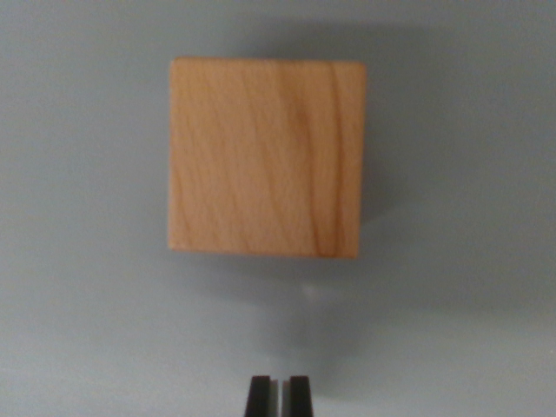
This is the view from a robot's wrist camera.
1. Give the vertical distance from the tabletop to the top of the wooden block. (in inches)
It reaches 1.6 inches.
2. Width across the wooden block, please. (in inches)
My estimate is 1.7 inches.
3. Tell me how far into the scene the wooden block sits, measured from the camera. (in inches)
Depth: 4.7 inches.
